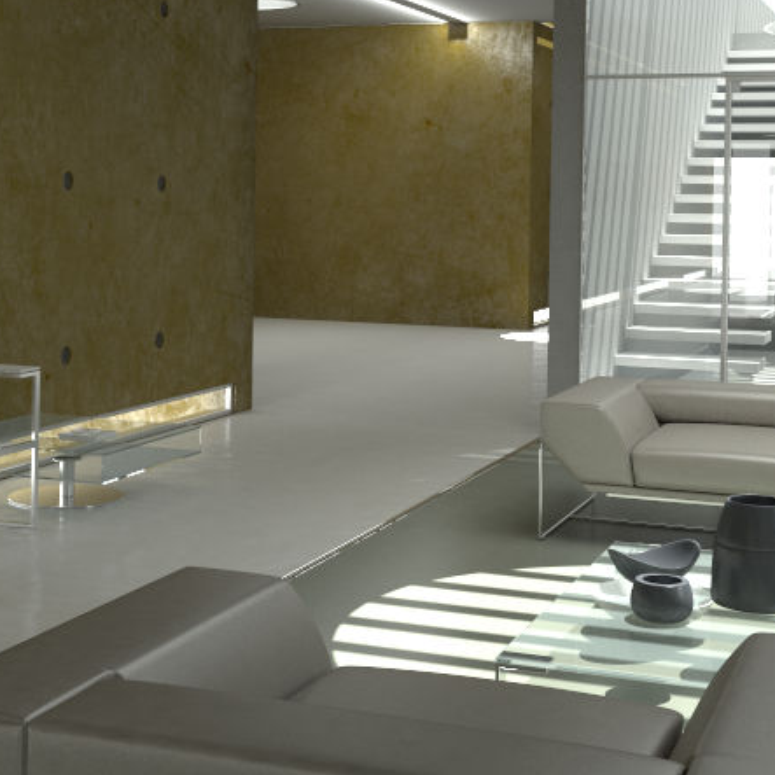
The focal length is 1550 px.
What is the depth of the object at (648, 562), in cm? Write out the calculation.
Edges: (607, 553), (700, 548)
Actual size ≈ 29.0 cm
Size in the image = √((700 − 607)² + (553 − 548)²) = 93 px
Depth = focal length × actual size / size in the image = 1550 × 29.0 / 93 = 483.3 cm
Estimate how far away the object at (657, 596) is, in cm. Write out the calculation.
Edges: (629, 598), (693, 599)
Actual size ≈ 18.3 cm
Size in the image = √((693 − 629)² + (599 − 598)²) = 64 px
Depth = focal length × actual size / size in the image = 1550 × 18.3 / 64 = 443.2 cm
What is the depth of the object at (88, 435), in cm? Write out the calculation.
Edges: (58, 435), (118, 433)
Actual size ≈ 27.0 cm
Size in the image = √((118 − 58)² + (435 − 433)²) = 60 px
Depth = focal length × actual size / size in the image = 1550 × 27.0 / 60 = 697.5 cm
